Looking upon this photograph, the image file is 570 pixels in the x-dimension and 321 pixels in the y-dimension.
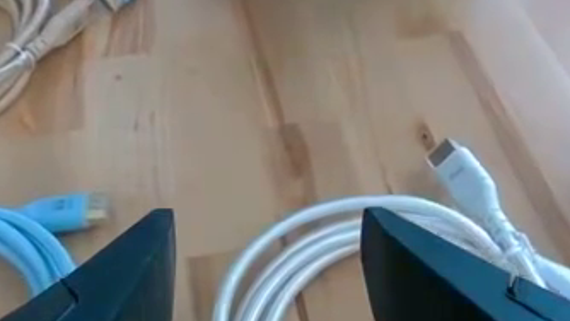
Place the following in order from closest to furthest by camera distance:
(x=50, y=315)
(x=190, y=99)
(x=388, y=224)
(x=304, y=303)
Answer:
(x=50, y=315), (x=388, y=224), (x=304, y=303), (x=190, y=99)

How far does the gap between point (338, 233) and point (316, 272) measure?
2.1 cm

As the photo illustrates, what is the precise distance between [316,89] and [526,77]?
11.6 centimetres

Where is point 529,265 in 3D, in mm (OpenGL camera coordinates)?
(96, -42, -231)

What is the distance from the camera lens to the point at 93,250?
0.245m

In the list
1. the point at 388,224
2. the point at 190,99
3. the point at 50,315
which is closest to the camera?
the point at 50,315

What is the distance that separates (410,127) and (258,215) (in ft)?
0.309

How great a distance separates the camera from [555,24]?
34.1 cm

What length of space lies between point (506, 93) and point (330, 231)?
0.439 ft

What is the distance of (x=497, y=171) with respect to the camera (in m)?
0.282

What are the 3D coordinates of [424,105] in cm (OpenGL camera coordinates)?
(7.3, 3.0, -30.2)

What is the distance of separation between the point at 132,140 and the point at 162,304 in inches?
7.94

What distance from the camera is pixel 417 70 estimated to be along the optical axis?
12.44 inches

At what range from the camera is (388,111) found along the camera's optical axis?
299 mm

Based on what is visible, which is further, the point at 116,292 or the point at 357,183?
the point at 357,183

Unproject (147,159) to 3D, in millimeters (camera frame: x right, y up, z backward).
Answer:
(-69, 0, -274)

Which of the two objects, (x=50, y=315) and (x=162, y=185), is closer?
(x=50, y=315)

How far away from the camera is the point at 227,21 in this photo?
0.331 m

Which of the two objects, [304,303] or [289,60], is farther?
[289,60]

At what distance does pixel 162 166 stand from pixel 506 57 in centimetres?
20.2

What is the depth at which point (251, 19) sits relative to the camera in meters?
0.332

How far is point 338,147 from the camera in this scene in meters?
0.284

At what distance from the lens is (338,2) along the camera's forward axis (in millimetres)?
344
